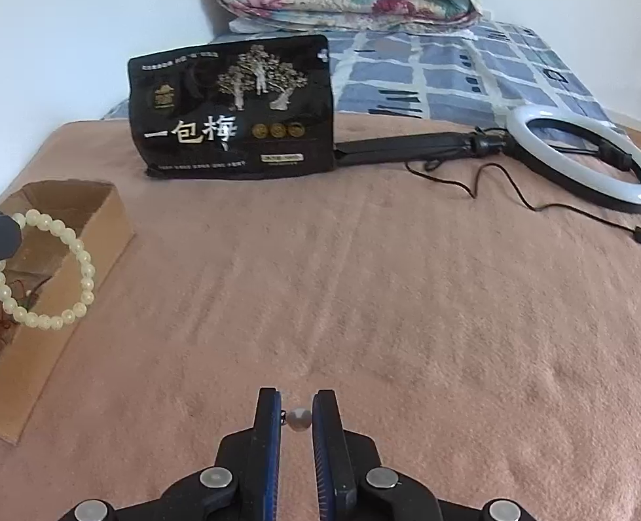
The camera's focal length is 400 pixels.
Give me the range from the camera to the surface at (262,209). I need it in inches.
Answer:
15.8
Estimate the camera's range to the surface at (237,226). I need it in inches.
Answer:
15.2
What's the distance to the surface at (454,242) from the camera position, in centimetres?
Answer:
35.7
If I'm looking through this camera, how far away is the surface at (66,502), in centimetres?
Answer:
19.8
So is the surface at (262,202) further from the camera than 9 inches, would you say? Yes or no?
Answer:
yes
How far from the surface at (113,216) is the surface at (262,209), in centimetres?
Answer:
14.8
